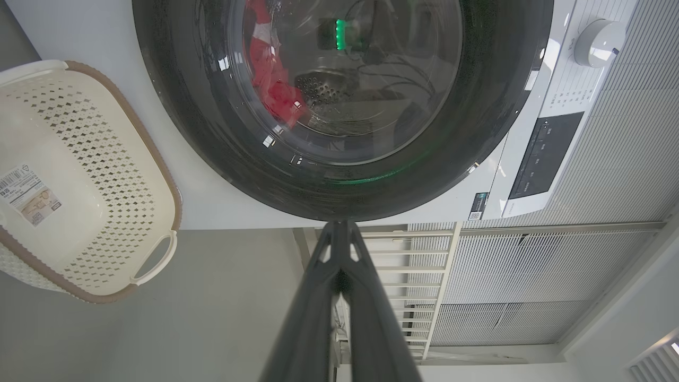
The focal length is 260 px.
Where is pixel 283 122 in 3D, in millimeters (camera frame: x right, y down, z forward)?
(-90, -99, 410)

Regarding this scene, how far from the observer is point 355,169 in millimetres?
400

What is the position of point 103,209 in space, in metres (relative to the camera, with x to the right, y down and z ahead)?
(-0.416, 0.043, 0.438)

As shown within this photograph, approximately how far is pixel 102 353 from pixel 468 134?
690mm

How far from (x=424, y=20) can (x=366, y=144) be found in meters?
0.18

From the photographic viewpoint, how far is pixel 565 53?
312mm

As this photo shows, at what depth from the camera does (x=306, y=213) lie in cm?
42.1

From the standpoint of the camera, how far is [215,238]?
0.80 m

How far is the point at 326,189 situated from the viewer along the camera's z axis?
1.343 ft

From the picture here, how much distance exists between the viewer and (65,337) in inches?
14.37

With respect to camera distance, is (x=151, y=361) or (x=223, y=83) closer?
(x=223, y=83)

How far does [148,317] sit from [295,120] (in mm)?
520

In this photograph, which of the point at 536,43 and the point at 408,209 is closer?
the point at 536,43

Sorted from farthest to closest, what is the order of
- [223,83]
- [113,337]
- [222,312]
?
[222,312] > [113,337] > [223,83]

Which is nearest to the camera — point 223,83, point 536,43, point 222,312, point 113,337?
point 536,43

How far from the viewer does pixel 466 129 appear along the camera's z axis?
34.3 centimetres

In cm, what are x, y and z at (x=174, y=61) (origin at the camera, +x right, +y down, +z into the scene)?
(-20.3, -15.1, 30.8)

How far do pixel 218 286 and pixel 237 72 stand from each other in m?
0.68

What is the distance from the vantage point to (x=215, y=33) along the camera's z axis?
1.050 ft

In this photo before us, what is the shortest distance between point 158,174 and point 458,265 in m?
1.69

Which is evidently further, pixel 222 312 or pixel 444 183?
pixel 222 312

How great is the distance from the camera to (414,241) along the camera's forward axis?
1.53 m

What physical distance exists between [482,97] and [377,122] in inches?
5.82
